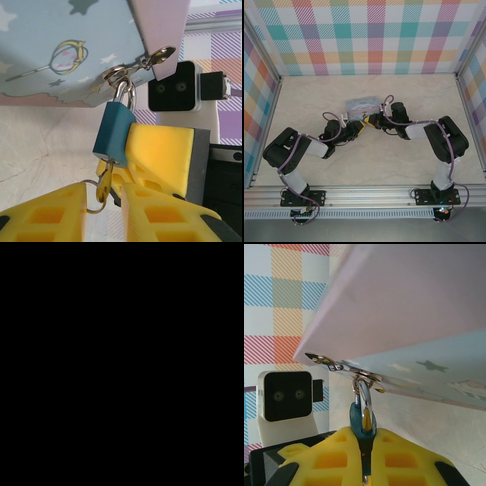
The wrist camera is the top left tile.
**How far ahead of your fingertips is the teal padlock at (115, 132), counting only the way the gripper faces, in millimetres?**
7 millimetres

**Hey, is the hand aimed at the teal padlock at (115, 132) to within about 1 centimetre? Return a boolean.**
false

